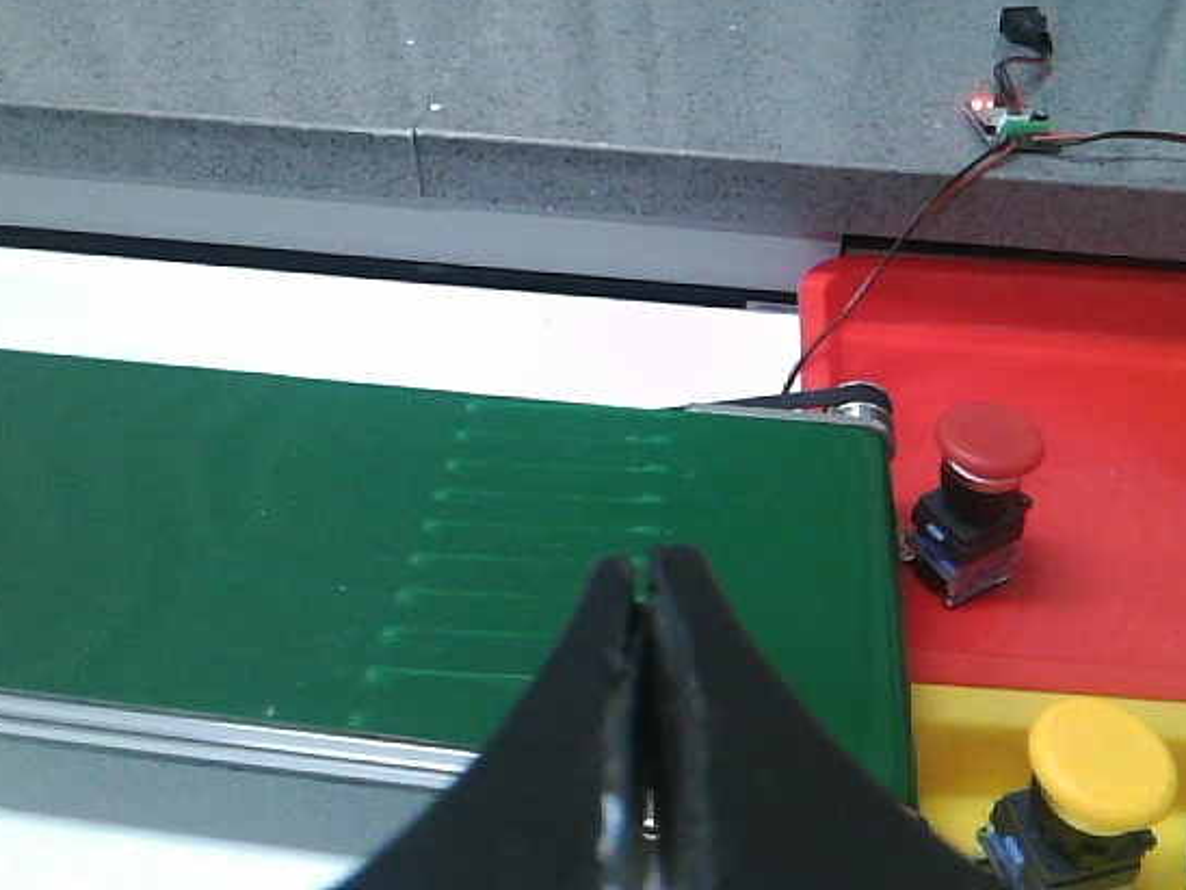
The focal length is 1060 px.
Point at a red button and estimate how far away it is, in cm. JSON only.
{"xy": [992, 440], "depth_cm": 38.4}
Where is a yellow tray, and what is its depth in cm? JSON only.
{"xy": [972, 728], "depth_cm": 34.9}
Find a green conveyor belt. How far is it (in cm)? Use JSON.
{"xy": [198, 542], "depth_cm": 35.5}
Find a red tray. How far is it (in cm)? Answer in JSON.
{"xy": [1174, 577], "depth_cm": 43.1}
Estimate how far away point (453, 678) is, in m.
0.32
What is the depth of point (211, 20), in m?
0.64
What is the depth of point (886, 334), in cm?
55.6
